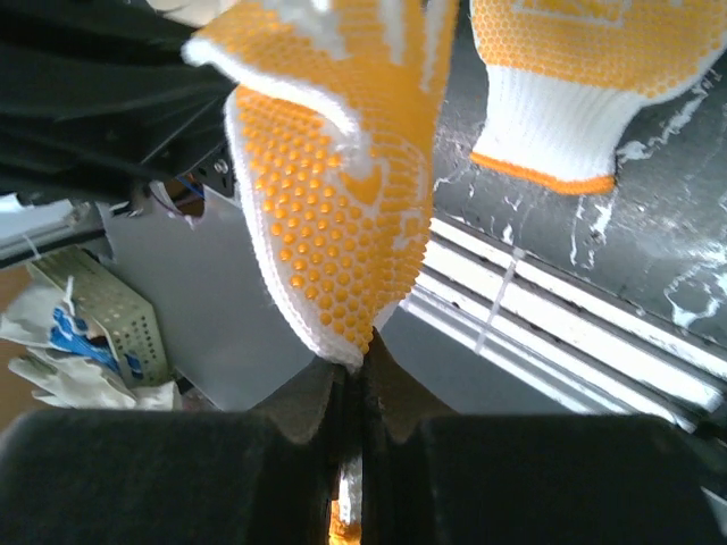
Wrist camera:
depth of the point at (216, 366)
67 centimeters

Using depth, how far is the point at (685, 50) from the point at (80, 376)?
83 centimeters

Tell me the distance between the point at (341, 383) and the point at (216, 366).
63 centimeters

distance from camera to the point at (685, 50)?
19 centimeters

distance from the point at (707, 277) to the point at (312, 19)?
23 centimeters

